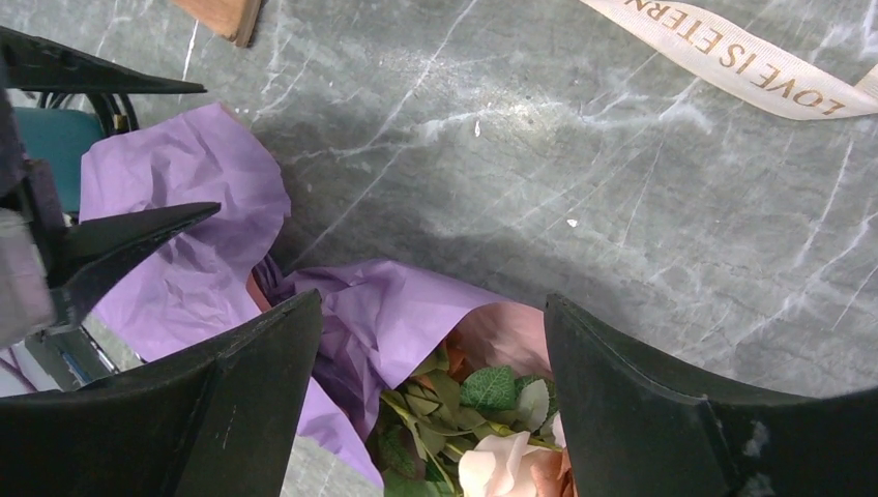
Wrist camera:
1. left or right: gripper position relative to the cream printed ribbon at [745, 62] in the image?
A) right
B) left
B
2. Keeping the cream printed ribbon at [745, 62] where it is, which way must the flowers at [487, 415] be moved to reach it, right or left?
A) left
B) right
B
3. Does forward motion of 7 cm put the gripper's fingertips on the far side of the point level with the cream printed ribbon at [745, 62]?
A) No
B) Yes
A
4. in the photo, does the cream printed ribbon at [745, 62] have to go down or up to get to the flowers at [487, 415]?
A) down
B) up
A
